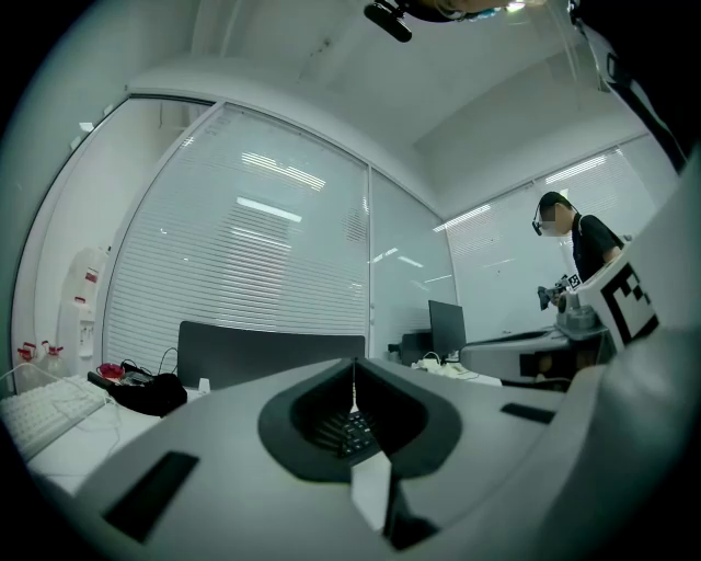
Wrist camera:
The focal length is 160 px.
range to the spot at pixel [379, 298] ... 0.981 meters
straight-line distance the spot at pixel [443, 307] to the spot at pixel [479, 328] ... 0.762 meters
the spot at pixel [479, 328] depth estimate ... 1.373 meters
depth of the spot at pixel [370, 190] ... 1.203 meters
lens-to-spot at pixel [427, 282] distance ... 1.333 meters
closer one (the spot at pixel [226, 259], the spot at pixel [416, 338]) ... the spot at pixel [226, 259]
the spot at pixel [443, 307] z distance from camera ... 1.053 meters
